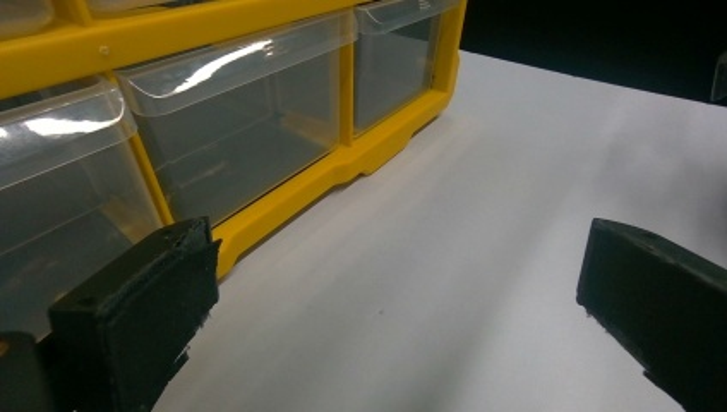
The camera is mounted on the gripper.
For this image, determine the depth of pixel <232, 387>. 14.6 centimetres
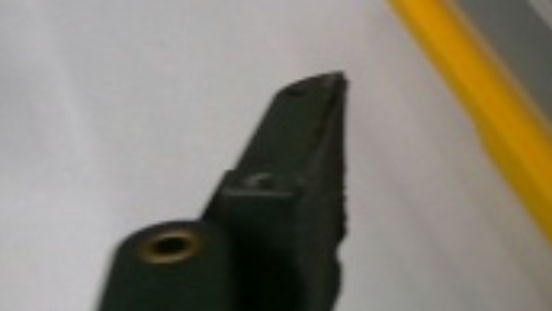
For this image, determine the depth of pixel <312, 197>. 7.9 centimetres
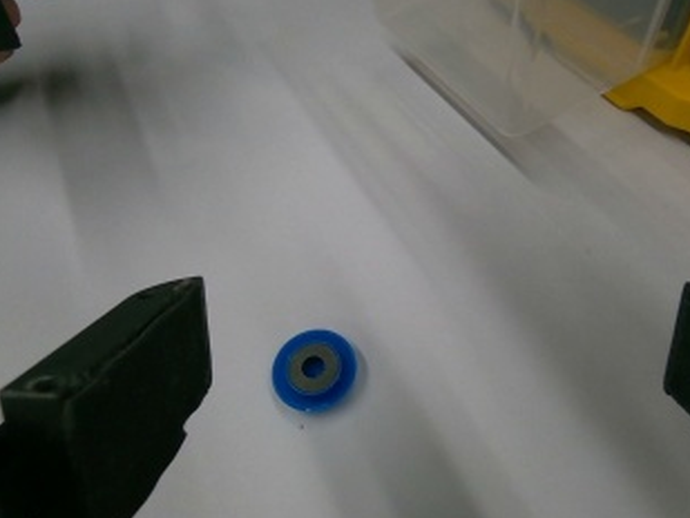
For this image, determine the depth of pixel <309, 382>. 16.6 centimetres
